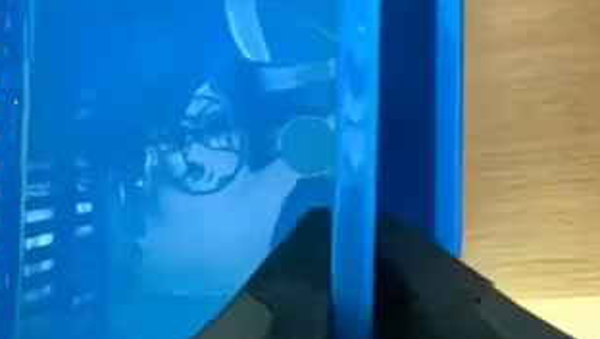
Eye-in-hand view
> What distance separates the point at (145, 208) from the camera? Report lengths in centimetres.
The point at (145, 208) sits about 16.9 cm away.
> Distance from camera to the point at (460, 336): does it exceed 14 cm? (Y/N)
N
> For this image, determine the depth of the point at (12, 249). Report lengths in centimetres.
I'd estimate 17.6 cm.
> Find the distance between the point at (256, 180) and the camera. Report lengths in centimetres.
I'd estimate 16.1 cm.
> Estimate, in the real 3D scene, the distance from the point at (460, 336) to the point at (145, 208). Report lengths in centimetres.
I'd say 12.0 cm.
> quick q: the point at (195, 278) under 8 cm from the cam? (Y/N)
N
